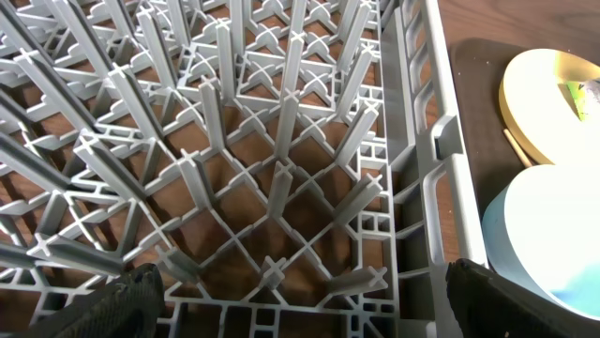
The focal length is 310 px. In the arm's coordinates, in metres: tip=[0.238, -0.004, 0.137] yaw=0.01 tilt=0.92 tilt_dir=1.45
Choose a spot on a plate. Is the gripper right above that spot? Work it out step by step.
Plate: at (549, 94)
Going straight down, the gripper lands at: (266, 301)
Offset right in the picture ~ 0.320 m
Offset up in the picture ~ 0.231 m
Picture right, in the arm's axes = (cos(yaw), sin(yaw)) = (cos(0.01), sin(0.01)) = (1.000, 0.010)
Picture up, in the arm's axes = (-sin(yaw), cos(yaw)) = (-0.010, 1.000)
Move = offset right * picture right + offset up * picture up = 0.320 * (1.000, 0.010) + 0.231 * (-0.010, 1.000) = (0.318, 0.234) m
New position = tip + move = (0.238, -0.004) + (0.318, 0.234) = (0.556, 0.230) m
Length of the move = sqrt(0.318**2 + 0.234**2) = 0.395 m
Lined up (within 0.02 m)? 0.395 >= 0.02, so no
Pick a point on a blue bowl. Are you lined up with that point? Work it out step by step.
Blue bowl: at (543, 234)
Going straight down, the gripper lands at: (266, 301)
Offset right in the picture ~ 0.257 m
Offset up in the picture ~ 0.062 m
Picture right, in the arm's axes = (cos(yaw), sin(yaw)) = (cos(0.01), sin(0.01)) = (1.000, 0.010)
Picture up, in the arm's axes = (-sin(yaw), cos(yaw)) = (-0.010, 1.000)
Move = offset right * picture right + offset up * picture up = 0.257 * (1.000, 0.010) + 0.062 * (-0.010, 1.000) = (0.256, 0.065) m
New position = tip + move = (0.238, -0.004) + (0.256, 0.065) = (0.494, 0.061) m
Length of the move = sqrt(0.256**2 + 0.065**2) = 0.264 m
Lined up (within 0.02 m)? 0.264 >= 0.02, so no
